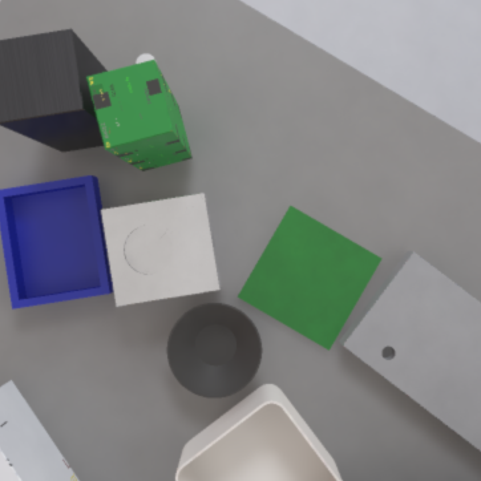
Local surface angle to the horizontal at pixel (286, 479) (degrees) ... 0
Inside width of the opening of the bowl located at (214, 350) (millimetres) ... 86
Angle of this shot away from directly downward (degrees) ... 1
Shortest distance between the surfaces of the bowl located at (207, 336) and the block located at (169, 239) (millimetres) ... 12
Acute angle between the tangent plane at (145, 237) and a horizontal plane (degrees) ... 0
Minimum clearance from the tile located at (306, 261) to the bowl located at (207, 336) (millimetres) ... 21
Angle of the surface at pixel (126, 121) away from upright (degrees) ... 90
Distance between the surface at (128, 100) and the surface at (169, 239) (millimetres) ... 156
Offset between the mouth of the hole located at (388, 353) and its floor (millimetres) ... 11
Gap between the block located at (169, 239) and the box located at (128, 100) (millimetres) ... 34
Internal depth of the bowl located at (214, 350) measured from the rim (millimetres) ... 25
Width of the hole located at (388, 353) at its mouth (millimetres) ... 13
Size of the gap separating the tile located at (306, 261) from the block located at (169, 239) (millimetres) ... 19
